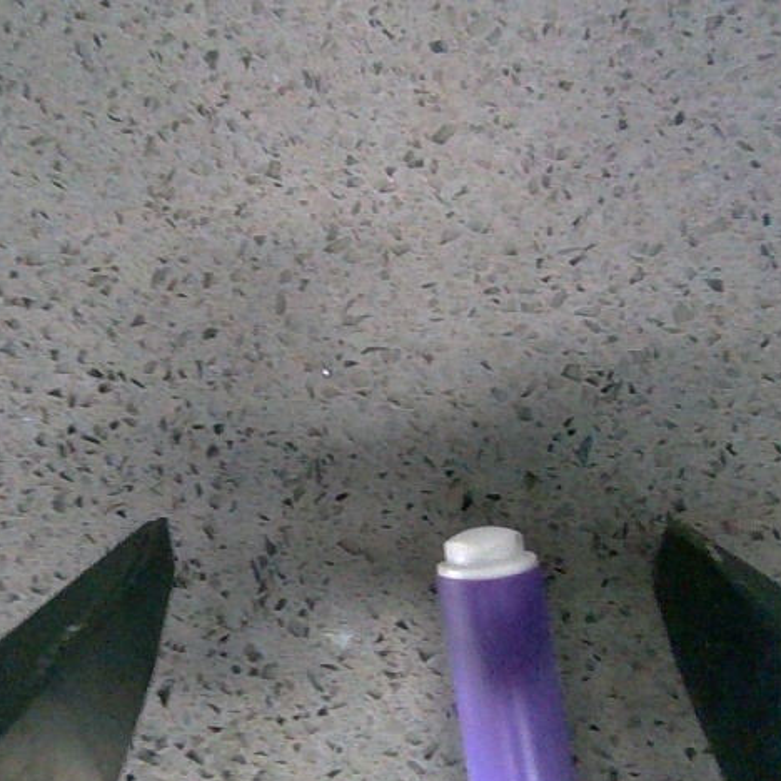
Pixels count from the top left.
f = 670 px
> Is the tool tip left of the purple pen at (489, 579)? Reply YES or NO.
YES.
